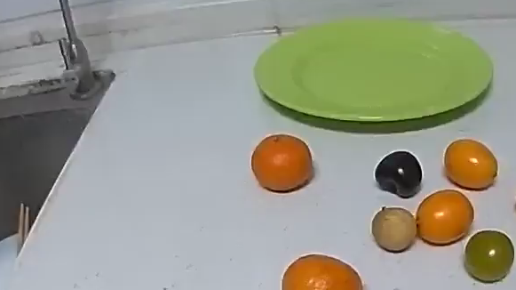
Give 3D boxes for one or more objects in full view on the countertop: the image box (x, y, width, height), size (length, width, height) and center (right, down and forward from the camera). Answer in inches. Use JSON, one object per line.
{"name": "green cherry tomato", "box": [464, 230, 50, 53], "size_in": [1.0, 0.7, 0.9], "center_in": [4.9, 2.5, 10.8]}

